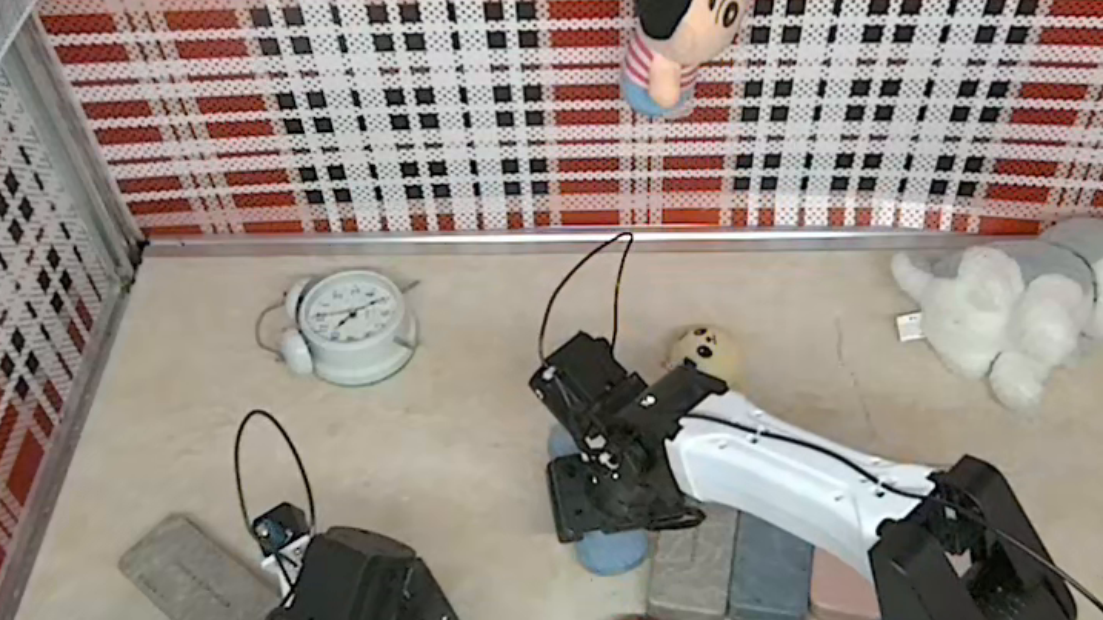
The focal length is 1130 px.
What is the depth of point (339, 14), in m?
1.068
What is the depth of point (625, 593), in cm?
96.5
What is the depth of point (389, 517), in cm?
102.4
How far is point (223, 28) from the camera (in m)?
1.072
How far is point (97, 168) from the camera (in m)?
1.180
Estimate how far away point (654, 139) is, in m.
1.209
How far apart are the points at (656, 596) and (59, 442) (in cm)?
63.2
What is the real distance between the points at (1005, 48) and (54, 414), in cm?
102.3
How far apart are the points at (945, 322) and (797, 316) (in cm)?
15.5
